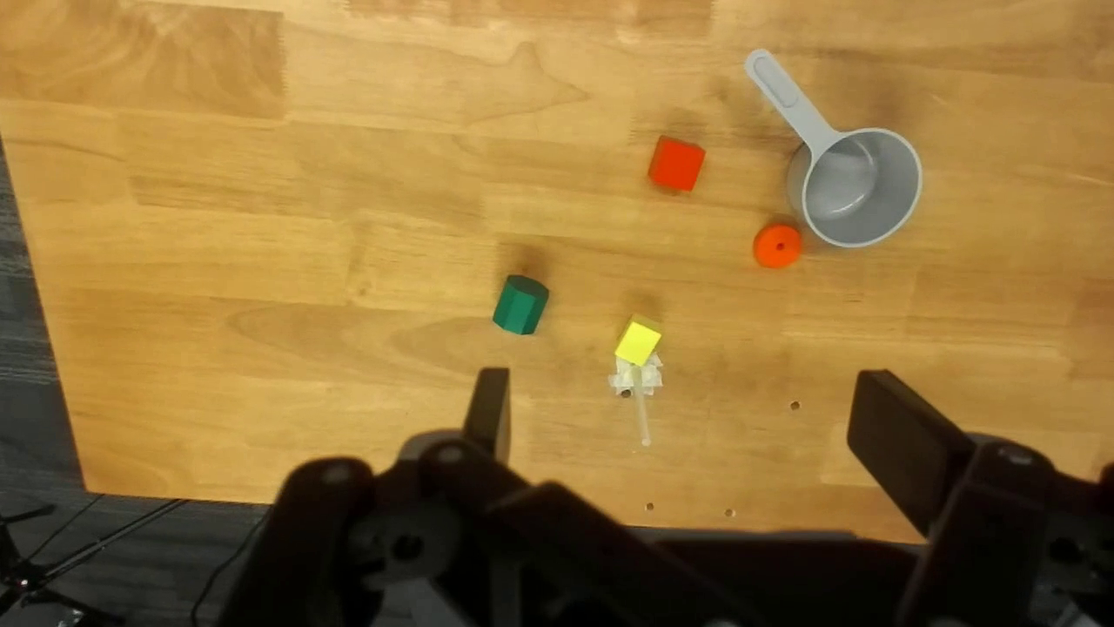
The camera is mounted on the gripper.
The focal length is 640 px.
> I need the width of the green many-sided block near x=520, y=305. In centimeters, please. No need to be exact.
approximately 4cm
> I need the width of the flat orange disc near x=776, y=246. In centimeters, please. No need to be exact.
approximately 4cm
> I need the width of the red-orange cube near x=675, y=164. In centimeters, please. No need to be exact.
approximately 4cm
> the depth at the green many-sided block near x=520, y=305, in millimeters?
approximately 518mm
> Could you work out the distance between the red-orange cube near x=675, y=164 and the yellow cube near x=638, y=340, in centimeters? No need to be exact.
approximately 15cm
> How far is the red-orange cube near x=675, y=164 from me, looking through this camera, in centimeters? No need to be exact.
approximately 48cm
